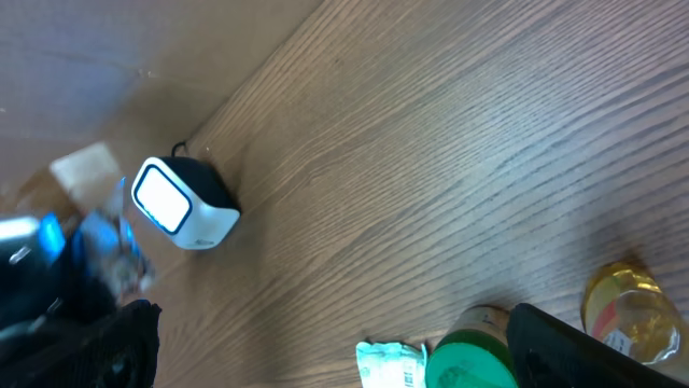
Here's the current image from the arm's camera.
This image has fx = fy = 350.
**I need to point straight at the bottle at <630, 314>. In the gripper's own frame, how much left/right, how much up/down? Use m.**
right by 0.169 m, down by 0.078 m

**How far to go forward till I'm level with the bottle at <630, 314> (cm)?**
about 8.4 cm

